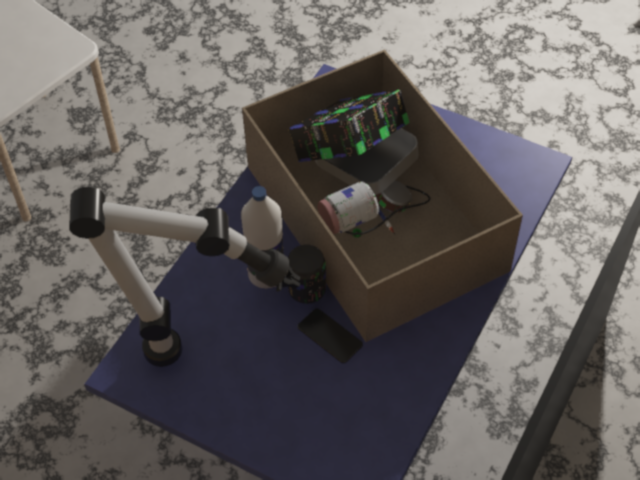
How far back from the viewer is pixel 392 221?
2768mm

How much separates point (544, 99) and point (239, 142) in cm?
105.4

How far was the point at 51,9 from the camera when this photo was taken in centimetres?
416.1

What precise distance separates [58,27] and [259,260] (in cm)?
148.5

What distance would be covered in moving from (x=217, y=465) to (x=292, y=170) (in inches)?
33.32

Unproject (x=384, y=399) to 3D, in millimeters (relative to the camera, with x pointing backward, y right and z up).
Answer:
(-2483, 142, -352)

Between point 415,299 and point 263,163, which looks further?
point 263,163

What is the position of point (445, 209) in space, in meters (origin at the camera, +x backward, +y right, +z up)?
(-2.788, 0.311, 0.076)

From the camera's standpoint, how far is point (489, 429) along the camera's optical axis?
123.16 inches

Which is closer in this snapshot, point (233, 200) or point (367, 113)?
point (367, 113)

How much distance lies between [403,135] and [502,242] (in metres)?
0.43

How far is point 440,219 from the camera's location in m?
2.77

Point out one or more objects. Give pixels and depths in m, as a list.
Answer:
- jar [348, 208]: 2.545 m

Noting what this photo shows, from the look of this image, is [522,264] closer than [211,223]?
No

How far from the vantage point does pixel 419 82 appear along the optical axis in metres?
3.92

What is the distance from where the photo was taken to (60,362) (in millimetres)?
3275

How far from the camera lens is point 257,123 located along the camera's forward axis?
276.9 cm

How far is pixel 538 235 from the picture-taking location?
3519 mm
